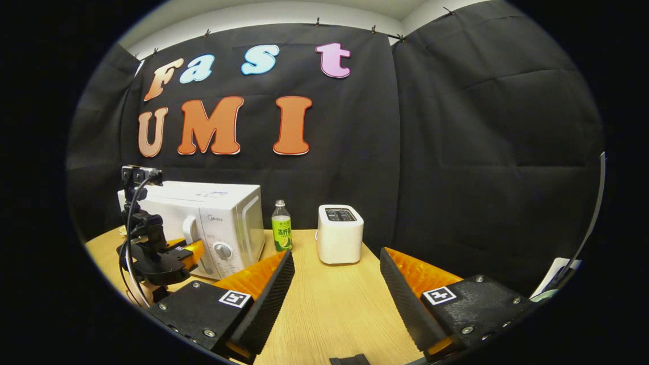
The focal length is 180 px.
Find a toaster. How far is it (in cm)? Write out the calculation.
Pixel: (339, 234)
Edge pixels: (316, 233), (362, 237)
Apparent size = √((362 − 316)² + (237 − 233)²) = 46 px
Real size ≈ 12.9 cm
Depth = focal length × real size ÷ apparent size = 180 × 12.9 ÷ 46 = 50.5 cm
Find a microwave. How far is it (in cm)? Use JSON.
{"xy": [218, 218], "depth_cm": 30.4}
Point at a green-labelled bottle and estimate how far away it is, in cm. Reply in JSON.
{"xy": [279, 232], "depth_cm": 52.8}
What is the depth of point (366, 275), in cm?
41.3
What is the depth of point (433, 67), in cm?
73.2
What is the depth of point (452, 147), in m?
0.672
